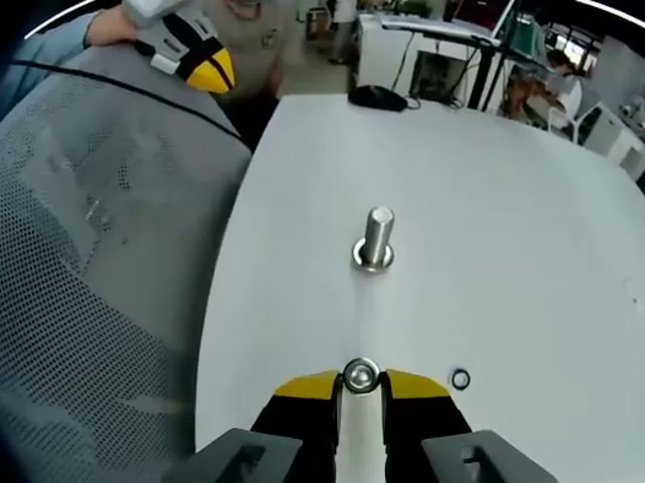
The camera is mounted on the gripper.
Query: depth of the spot at (507, 281)
No need to be exact.
Result: 0.22 m
Query: Estimate the camera's range to the spot at (381, 229). No need to be exact.
Result: 0.19 m
Query: Camera-to-spot at (331, 90) range? No need to be exact.
Result: 2.25 m
Query: I need the actual distance from the spot at (331, 90) to the spot at (507, 281), not the on-screen one. No need to be exact.
Result: 2.55 m
Query: How far is the spot at (157, 82) from me, looking through this camera? No need to be exact.
Result: 0.21 m
Query: Camera-to-spot at (362, 190) range? No need to be exact.
Result: 0.30 m
